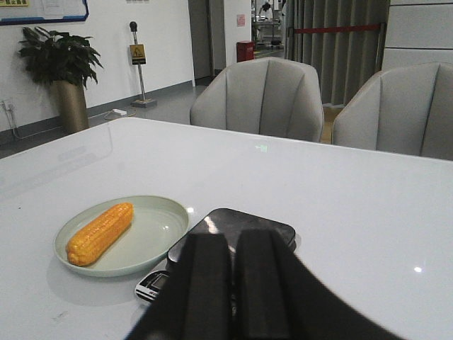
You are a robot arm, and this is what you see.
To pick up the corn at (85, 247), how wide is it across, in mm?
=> 44
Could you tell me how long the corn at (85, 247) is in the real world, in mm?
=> 128
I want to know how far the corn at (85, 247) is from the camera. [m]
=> 0.471
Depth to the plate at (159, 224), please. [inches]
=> 22.4
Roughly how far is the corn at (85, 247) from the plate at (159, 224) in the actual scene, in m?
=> 0.127
